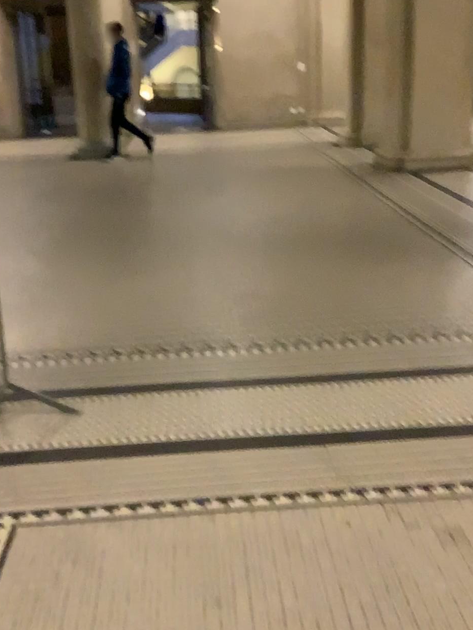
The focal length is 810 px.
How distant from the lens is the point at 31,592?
247cm

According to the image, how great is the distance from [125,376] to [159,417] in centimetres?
53

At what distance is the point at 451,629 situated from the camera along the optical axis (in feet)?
7.41

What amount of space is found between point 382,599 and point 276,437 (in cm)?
109

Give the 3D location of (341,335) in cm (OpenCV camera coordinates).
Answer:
(59, 11, 455)

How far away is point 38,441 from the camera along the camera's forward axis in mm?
3390

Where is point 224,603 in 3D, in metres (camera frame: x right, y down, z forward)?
(-0.04, 0.83, 2.39)

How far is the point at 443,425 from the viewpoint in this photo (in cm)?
344

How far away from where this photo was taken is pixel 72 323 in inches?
188

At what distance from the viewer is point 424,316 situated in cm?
478

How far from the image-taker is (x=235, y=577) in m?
2.51

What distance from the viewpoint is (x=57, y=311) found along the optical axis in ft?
16.3

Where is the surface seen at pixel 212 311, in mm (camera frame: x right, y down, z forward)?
(-145, -17, 4948)

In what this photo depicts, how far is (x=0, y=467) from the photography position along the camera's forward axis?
10.5ft
